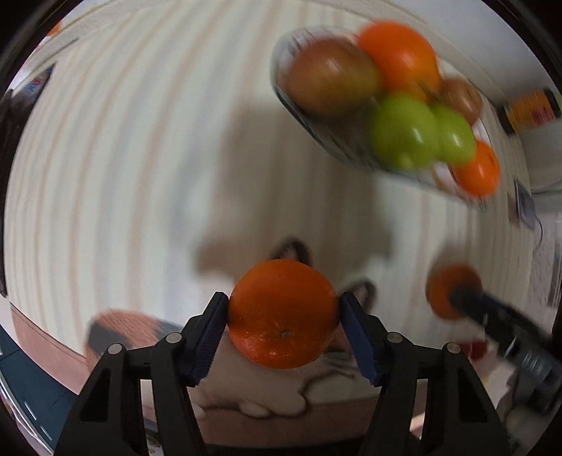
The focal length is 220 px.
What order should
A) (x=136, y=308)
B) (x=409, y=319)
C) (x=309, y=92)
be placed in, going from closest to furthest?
(x=309, y=92) → (x=136, y=308) → (x=409, y=319)

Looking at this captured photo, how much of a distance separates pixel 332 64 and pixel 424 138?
6.7 cm

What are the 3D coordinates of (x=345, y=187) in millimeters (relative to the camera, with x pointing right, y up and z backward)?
(44, 36, -145)

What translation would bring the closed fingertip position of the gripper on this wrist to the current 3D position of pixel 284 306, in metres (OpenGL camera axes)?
(0.001, 0.007, 0.047)

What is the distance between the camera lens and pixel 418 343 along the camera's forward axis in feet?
0.499

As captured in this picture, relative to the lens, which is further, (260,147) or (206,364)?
(260,147)

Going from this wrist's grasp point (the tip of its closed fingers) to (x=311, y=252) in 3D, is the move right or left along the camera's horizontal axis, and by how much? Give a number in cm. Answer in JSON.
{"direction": "right", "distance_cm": 1.9}

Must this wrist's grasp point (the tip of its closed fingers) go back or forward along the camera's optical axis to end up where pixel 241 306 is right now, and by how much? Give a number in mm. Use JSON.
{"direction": "back", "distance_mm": 43}

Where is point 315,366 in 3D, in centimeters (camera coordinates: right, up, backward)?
(2.4, -9.5, -13.9)

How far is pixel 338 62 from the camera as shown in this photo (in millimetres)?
85

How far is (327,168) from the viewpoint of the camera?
144 mm

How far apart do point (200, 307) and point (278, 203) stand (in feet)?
0.284

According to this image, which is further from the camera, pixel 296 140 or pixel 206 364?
pixel 296 140

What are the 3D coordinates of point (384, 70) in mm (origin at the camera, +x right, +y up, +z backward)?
(68, 112, -99)

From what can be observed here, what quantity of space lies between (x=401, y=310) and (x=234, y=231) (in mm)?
143

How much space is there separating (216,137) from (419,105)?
0.443ft

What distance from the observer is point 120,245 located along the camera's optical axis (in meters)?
0.123

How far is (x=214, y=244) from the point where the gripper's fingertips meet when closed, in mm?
53

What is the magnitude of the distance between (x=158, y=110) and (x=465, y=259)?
0.315 metres

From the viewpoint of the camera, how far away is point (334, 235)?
0.143 meters

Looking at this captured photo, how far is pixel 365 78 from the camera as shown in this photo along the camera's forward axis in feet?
0.306

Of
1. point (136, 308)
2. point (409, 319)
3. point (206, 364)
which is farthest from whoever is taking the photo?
point (409, 319)

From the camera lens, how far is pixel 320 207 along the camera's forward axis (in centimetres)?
14.2

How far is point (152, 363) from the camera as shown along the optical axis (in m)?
0.052

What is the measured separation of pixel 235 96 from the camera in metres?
0.137

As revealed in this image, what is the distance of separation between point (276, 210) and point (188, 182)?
6.3 centimetres
